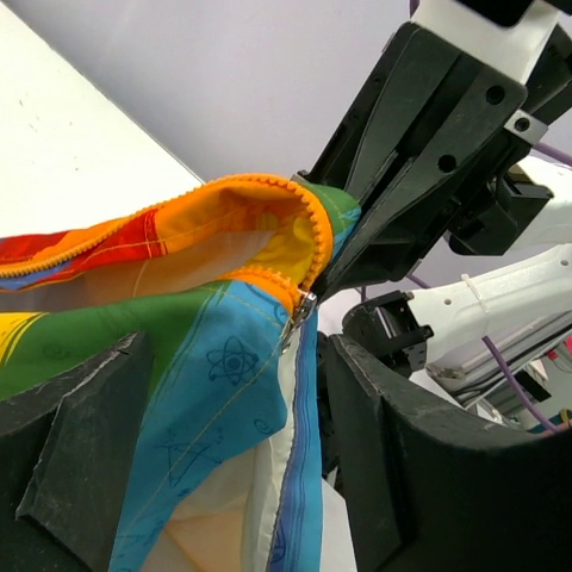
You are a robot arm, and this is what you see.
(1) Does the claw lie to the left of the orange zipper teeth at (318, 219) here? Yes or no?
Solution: yes
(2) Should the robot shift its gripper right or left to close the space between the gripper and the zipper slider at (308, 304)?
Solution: right
